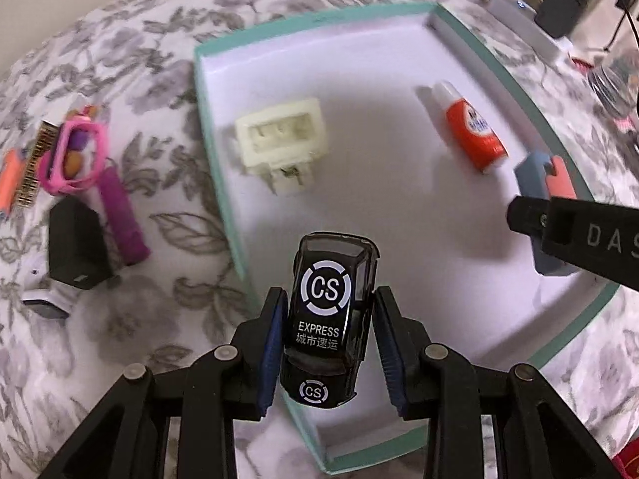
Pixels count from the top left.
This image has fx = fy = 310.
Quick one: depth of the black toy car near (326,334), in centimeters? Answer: About 9.8 centimeters.
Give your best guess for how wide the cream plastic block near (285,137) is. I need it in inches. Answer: Around 1.9 inches, I'd say.
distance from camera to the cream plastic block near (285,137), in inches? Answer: I'd say 6.7 inches.
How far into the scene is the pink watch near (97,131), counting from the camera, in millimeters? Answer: Roughly 188 millimeters.
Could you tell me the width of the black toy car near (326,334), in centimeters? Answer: Close to 2.9 centimeters.
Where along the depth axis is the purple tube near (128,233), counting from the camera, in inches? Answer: The depth is 6.5 inches.
